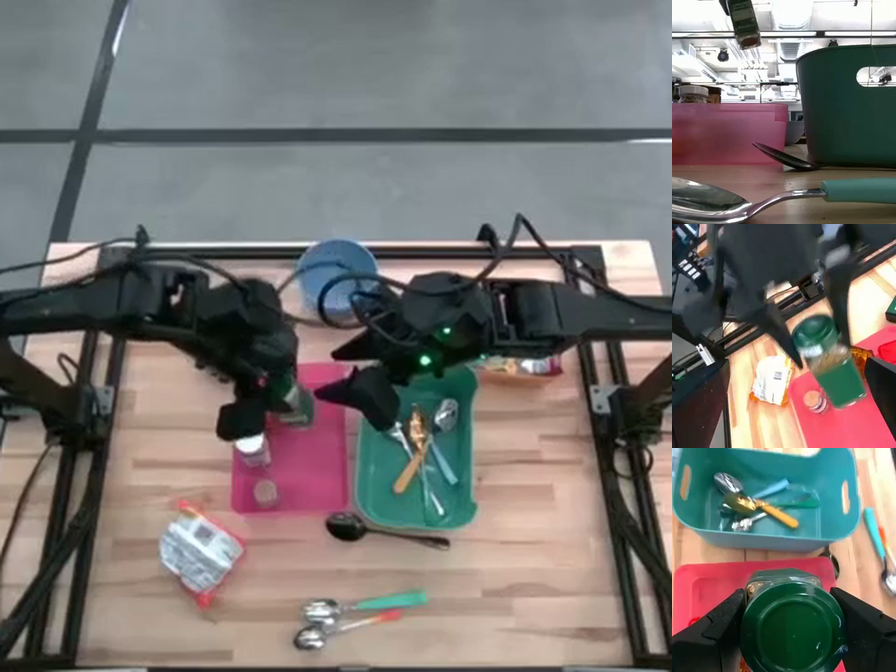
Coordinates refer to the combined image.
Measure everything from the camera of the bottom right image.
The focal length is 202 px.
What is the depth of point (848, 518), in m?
0.325
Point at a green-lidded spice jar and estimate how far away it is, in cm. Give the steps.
Pixel: (793, 628)
Edge pixels: (741, 620), (844, 620)
Size in pixels = 844 - 741 = 103 px
Real size: about 4.1 cm
Distance = focal length * real size / size in pixels = 202 * 4.1 / 103 = 8.0 cm
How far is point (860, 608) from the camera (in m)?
0.079
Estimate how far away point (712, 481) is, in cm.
39.6
